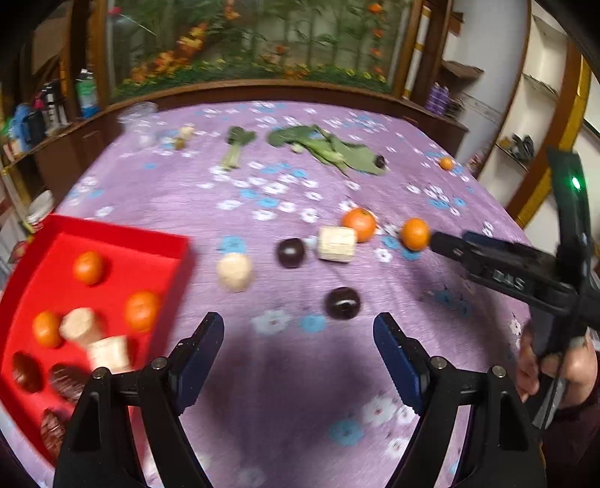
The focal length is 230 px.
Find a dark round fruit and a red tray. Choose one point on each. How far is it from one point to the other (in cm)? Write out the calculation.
Dark round fruit: at (342, 303), depth ≈ 16.9 cm
Red tray: at (112, 234), depth ≈ 17.6 cm
Offset across the image ≈ 22.8 cm
Depth offset = 17.6 − 16.9 = 0.7 cm
Straight-line distance = √(offset across the image² + depth offset²) = √(22.8² + 0.7²) = 22.8 cm
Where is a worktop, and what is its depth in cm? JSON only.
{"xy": [262, 180], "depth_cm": 29.0}
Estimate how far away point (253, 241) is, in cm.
22.2
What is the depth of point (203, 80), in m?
0.905
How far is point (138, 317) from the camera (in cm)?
13.1
